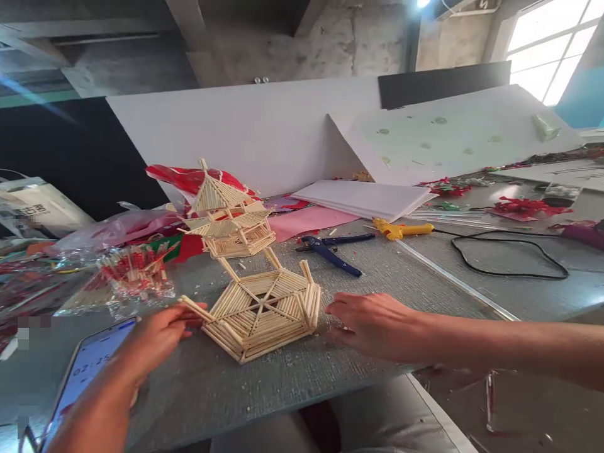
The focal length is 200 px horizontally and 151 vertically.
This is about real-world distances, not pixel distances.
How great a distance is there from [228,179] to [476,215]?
714 millimetres

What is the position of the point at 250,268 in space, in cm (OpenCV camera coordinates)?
(-11.5, 12.2, 43.9)

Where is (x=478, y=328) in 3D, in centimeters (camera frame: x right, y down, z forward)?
(15.7, 12.0, 17.8)

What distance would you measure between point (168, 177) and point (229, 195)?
320mm

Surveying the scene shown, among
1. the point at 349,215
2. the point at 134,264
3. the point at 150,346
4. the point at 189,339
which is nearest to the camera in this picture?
the point at 150,346

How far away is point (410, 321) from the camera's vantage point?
0.637 ft

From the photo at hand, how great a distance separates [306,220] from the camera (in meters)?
0.632

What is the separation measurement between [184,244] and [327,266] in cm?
45.5

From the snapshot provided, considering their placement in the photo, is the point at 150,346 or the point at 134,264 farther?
the point at 134,264

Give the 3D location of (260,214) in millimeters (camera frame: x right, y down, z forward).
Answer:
(-100, -41, 483)

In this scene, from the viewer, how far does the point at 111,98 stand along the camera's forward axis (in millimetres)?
1621

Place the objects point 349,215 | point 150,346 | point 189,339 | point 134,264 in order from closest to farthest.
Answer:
point 150,346
point 189,339
point 134,264
point 349,215

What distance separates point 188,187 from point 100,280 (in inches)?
14.54

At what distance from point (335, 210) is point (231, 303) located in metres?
0.476

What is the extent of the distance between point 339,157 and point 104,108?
945 mm

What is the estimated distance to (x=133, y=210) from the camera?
77.4cm

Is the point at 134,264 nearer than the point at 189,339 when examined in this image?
No

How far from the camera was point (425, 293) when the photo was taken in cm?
31.0

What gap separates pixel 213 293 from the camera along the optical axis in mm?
382

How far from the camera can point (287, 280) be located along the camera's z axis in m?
0.373

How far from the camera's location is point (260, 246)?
50.9 centimetres

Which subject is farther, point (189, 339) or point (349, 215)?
point (349, 215)

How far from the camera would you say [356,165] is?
100.8 cm
